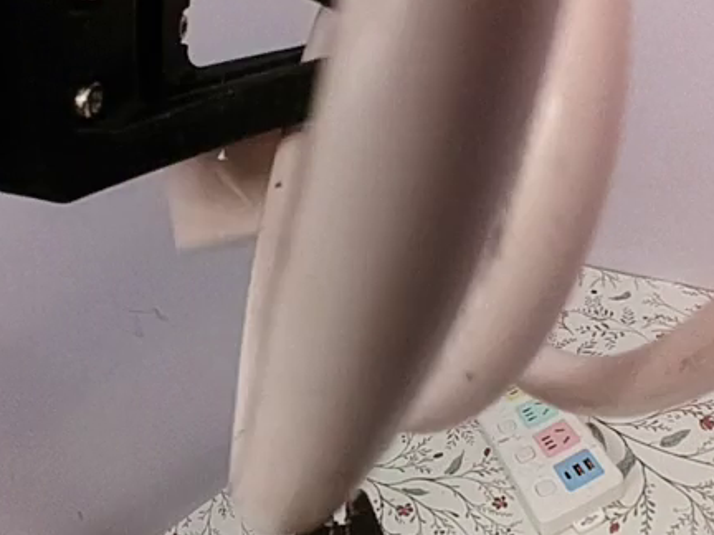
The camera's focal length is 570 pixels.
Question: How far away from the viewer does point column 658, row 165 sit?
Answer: 20.9 inches

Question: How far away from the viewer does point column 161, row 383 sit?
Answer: 23.8 inches

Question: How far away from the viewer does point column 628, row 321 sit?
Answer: 22.9 inches

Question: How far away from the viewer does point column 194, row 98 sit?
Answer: 3.9 inches

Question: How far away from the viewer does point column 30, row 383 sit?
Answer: 20.5 inches

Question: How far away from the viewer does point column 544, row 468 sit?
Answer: 17.6 inches

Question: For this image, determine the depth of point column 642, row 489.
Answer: 16.2 inches

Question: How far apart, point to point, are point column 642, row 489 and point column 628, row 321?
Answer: 8.7 inches

